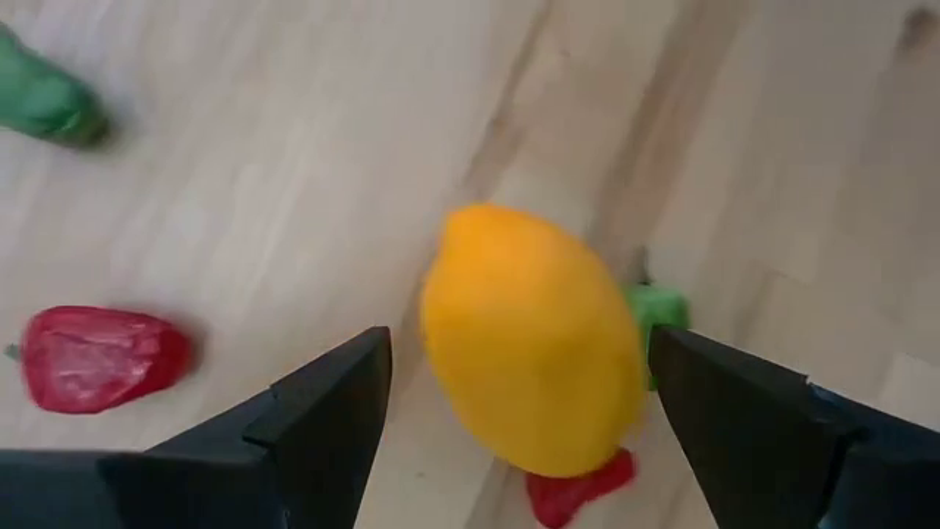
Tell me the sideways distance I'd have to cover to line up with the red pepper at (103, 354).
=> left: 0.109 meters
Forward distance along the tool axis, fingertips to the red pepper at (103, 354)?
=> around 0.013 meters
